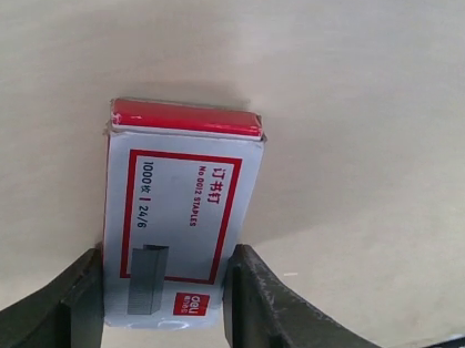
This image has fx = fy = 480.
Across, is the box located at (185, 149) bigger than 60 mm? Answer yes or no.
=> No.
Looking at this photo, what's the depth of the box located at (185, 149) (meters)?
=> Depth: 0.113 m.
